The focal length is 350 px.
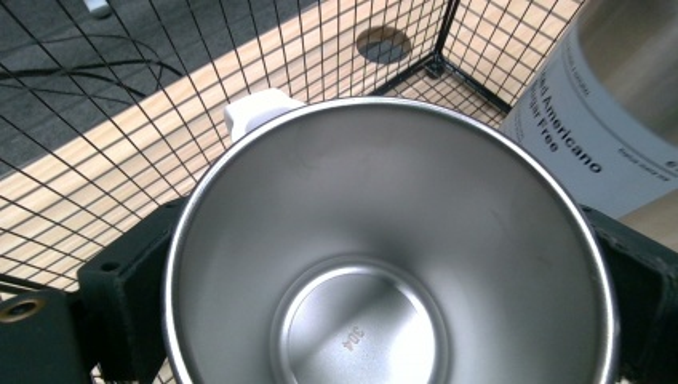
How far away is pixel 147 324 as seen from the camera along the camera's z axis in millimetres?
66

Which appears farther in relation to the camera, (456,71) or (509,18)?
(509,18)

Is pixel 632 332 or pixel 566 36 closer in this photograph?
pixel 632 332

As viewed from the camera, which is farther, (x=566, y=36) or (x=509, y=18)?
(x=509, y=18)

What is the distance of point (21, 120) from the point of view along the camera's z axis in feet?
3.254

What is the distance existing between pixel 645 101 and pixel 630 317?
5.8 centimetres

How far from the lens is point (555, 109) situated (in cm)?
11.4

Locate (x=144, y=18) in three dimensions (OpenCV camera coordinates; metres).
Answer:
(-0.672, -0.601, 1.189)

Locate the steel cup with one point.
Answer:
[392,248]

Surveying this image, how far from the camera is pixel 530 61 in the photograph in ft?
0.996

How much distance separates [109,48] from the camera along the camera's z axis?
1126 millimetres

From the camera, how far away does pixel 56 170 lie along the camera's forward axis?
9.92 inches

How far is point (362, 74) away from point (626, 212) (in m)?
0.224

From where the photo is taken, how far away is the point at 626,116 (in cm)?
9.3

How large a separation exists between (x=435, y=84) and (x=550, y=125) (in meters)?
0.184

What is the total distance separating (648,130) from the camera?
90mm

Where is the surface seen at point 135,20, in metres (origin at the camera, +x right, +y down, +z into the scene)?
(-0.702, -0.592, 1.183)

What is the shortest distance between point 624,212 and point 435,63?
220mm
